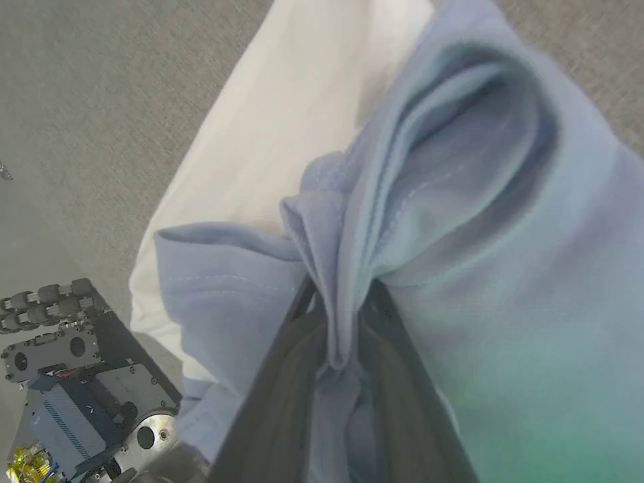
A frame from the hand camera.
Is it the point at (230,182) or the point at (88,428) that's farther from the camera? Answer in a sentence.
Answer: I'd go with the point at (88,428).
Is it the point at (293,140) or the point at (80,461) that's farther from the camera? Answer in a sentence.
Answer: I'd go with the point at (80,461).
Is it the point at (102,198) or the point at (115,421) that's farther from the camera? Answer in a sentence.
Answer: I'd go with the point at (115,421).
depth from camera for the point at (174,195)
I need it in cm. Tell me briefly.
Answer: Somewhere near 13.9 cm.
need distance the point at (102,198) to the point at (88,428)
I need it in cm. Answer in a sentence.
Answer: It's about 40.0 cm.
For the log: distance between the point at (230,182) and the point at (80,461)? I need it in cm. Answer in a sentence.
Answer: The distance is about 46.8 cm.
